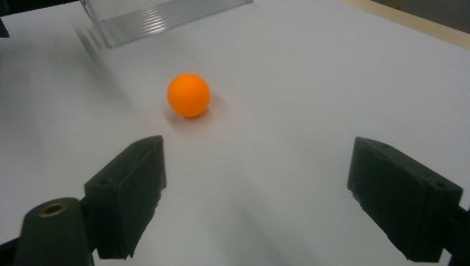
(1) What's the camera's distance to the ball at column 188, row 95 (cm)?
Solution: 21.4
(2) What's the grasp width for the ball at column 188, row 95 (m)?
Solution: 0.040
